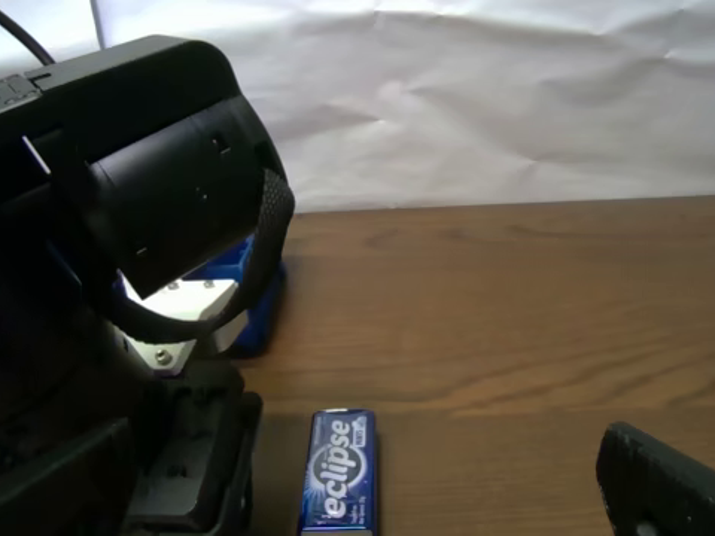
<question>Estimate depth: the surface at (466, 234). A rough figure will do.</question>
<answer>about 21 inches</answer>
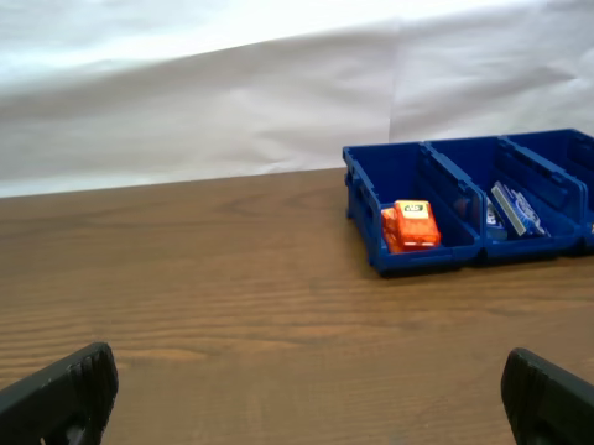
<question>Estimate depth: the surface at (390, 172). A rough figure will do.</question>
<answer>about 19 inches</answer>
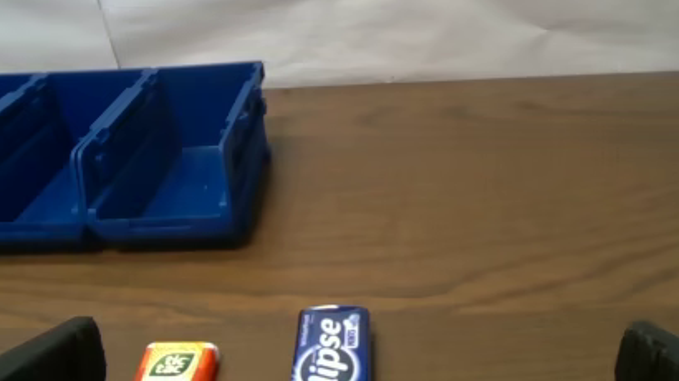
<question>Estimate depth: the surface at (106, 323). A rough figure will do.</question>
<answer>about 13 inches</answer>
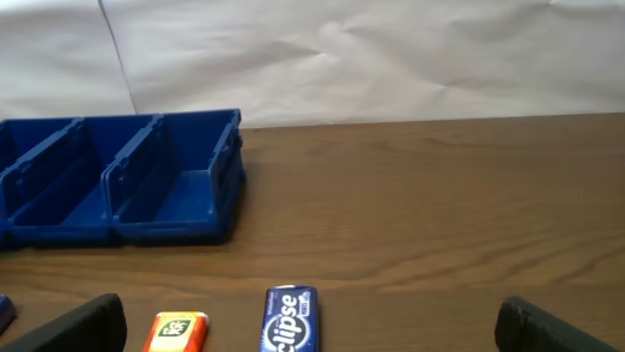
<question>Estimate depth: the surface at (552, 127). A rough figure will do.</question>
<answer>about 22 inches</answer>
